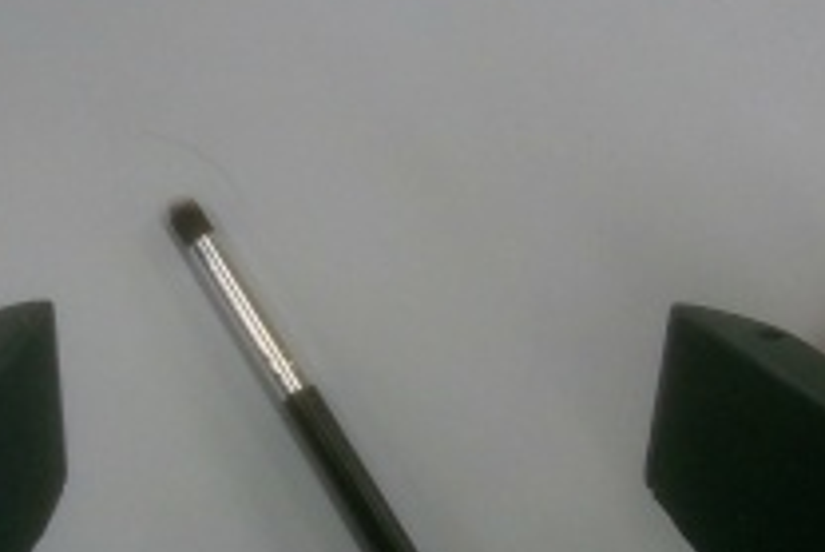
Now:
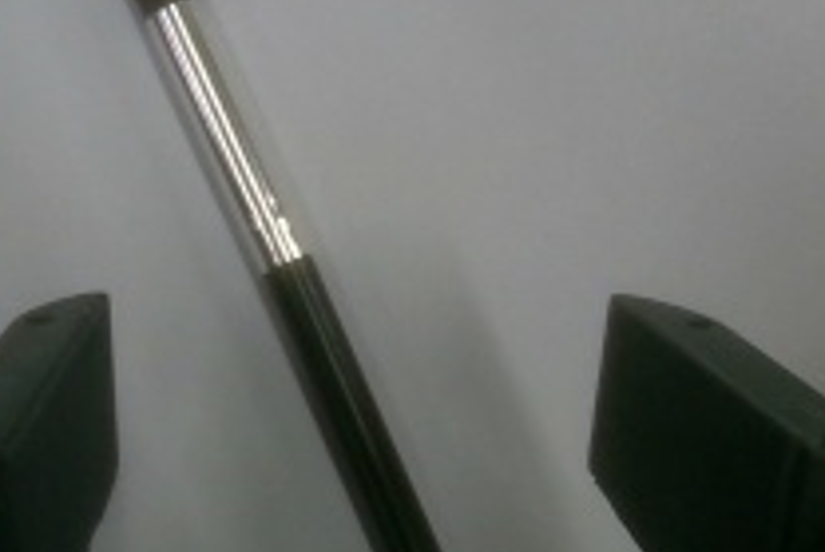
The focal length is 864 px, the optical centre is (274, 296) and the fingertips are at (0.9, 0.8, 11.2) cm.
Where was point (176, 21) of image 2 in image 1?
[209, 247]
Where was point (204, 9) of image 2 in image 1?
[224, 238]
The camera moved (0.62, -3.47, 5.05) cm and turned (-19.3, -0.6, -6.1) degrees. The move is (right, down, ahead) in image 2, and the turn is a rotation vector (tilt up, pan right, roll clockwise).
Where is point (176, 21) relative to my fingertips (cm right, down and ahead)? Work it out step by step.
Same point in image 1: (209, 247)
Lens distortion: small
With the camera's turn undone = (209, 247) rotated by (19.3, 0.6, 6.1) degrees = (236, -69)
Parallax in y = -69 - 21 = -90 px
Pixels from centre = -69 - 296 = -365 px
Depth = (focal length * move down - pixels from centre * move ahead) / parallax = (864 * (-3.47) - (-365) * 5.05) / (-90) = (-2998.08 - (-1843.25)) / (-90) = -1154.83 / (-90) = 12.8 cm
Right of the camera = (x - centre x) * depth / focal length = (176 - 274) * 12.8 / 864 = -1.5 cm
Down from the camera = (y - centre y) * depth / focal length = (21 - 296) * 12.8 / 864 = -4.1 cm
From the fingertips = (right, down, depth) - fingertips = (-1.5, -4.1, 12.8) - (0.9, 0.8, 11.2) = (-2.4, -4.9, 1.6) cm
Between the fingers? no
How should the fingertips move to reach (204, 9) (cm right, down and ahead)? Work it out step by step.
Same point in image 1: (224, 238)
Lens distortion: small
With the camera's turn undone = (224, 238) rotated by (19.3, 0.6, 6.1) degrees = (253, -78)
Parallax in y = -78 - 9 = -87 px
Pixels from centre = -78 - 296 = -374 px
Depth = (focal length * move down - pixels from centre * move ahead) / parallax = (864 * (-3.47) - (-374) * 5.05) / (-87) = (-2998.08 - (-1888.7)) / (-87) = -1109.38 / (-87) = 12.8 cm
Right of the camera = (x - centre x) * depth / focal length = (204 - 274) * 12.8 / 864 = -1.0 cm
Down from the camera = (y - centre y) * depth / focal length = (9 - 296) * 12.8 / 864 = -4.3 cm
From the fingertips = (right, down, depth) - fingertips = (-1.0, -4.3, 12.8) - (0.9, 0.8, 11.2) = (-1.9, -5.1, 1.6) cm
Between the fingers? no
